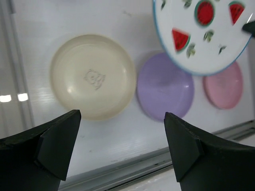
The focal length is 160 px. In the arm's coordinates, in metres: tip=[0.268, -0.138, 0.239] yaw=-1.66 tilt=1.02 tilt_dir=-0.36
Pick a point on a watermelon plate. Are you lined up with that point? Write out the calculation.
Watermelon plate: at (203, 34)
Spot straight below the gripper: (84, 111)
Offset right in the picture ≈ 0.155 m
Offset up in the picture ≈ 0.128 m
Picture right, in the arm's axes = (cos(yaw), sin(yaw)) = (cos(-1.66), sin(-1.66)) = (-0.089, -0.996)
Picture up, in the arm's axes = (-sin(yaw), cos(yaw)) = (0.996, -0.089)
Move = offset right · picture right + offset up · picture up = 0.155 · (-0.089, -0.996) + 0.128 · (0.996, -0.089) = (0.114, -0.166) m
New position = tip + move = (0.268, -0.138) + (0.114, -0.166) = (0.382, -0.304) m
Distance to move = √(0.114² + (-0.166)²) = 0.201 m
Lined up (within 0.02 m)? 0.201 ≥ 0.02, so no
